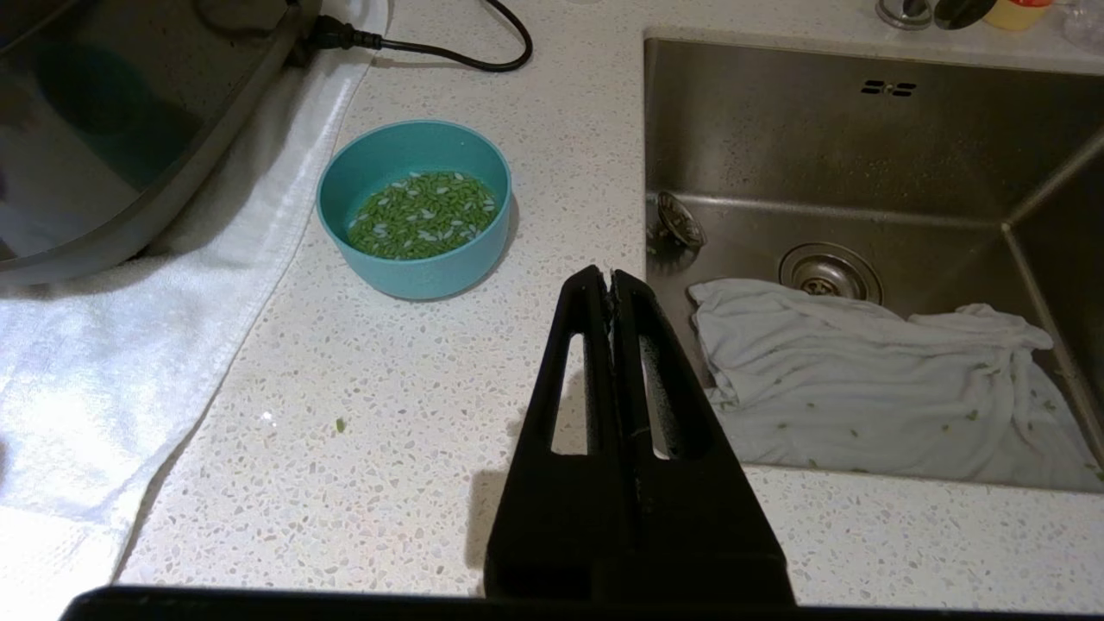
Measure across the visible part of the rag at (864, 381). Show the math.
Physical span ≈ 36.6 cm
Edge pixels: (708, 368), (1063, 398)
Apparent span = √((1063 − 708)² + (398 − 368)²) = 356 px
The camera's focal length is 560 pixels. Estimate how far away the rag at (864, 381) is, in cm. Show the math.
Depth = focal length × physical span ÷ apparent span = 560 × 36.6 ÷ 356 = 57.6 cm
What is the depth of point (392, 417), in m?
0.314
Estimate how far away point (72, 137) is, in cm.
24.6
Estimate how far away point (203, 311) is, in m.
0.339
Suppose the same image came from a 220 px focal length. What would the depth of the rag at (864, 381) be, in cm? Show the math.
Depth = focal length × physical span ÷ apparent span = 220 × 36.6 ÷ 356 = 22.6 cm
